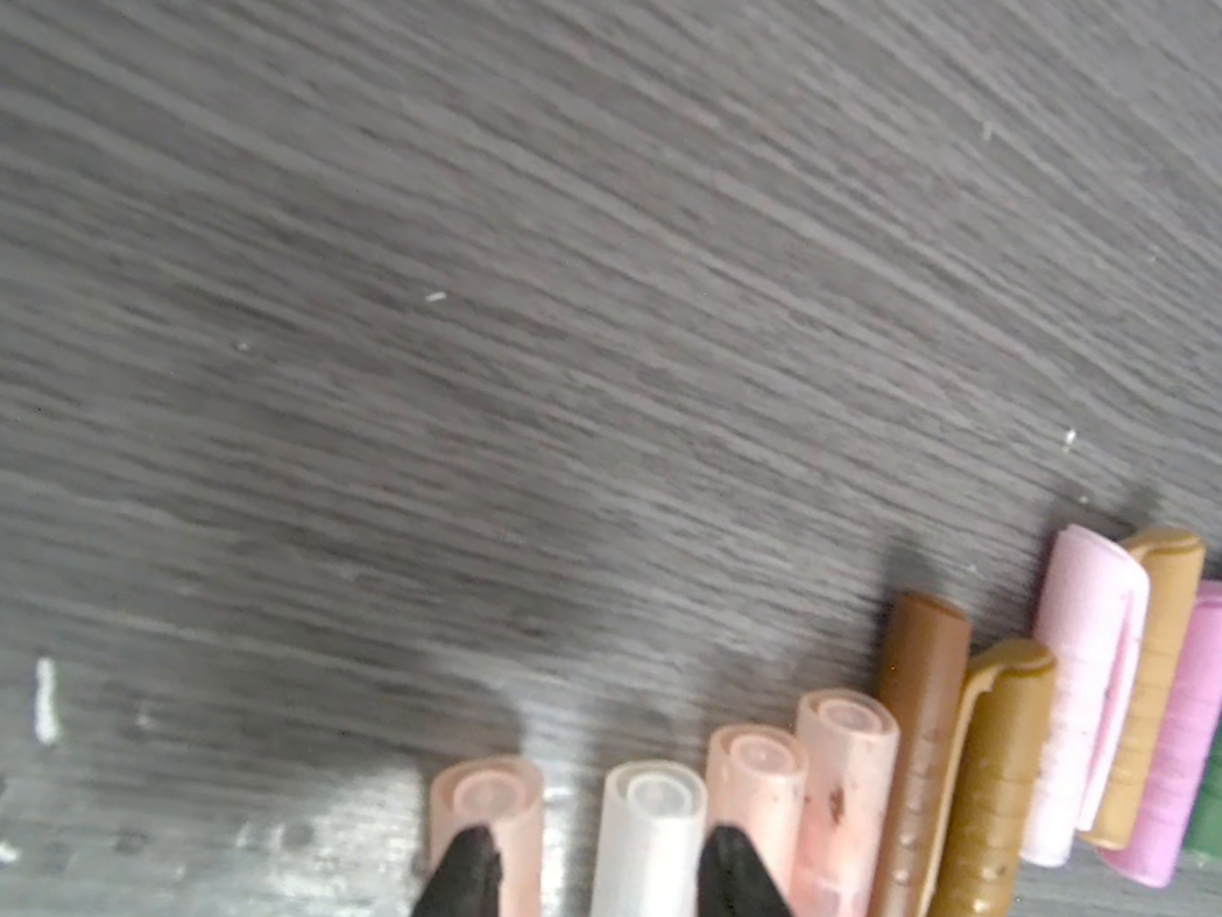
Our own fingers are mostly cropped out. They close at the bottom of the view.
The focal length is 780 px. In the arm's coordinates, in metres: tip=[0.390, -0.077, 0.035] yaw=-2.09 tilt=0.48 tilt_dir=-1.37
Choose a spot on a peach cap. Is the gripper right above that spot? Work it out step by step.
Peach cap: at (491, 794)
Spot straight below the gripper: (544, 806)
Offset right in the picture ≈ -0.007 m
Offset up in the picture ≈ 0.003 m
Picture right, in the arm's axes = (cos(yaw), sin(yaw)) = (cos(-2.09), sin(-2.09)) = (-0.496, -0.868)
Picture up, in the arm's axes = (-sin(yaw), cos(yaw)) = (0.868, -0.496)
Move = offset right · picture right + offset up · picture up = -0.007 · (-0.496, -0.868) + 0.003 · (0.868, -0.496) = (0.006, 0.005) m
Target = tip + move = (0.390, -0.077) + (0.006, 0.005) = (0.396, -0.072) m
Length of the move = √(0.006² + 0.005²) = 0.008 m
Lined up (within 0.02 m)? 0.008 < 0.02, so yes
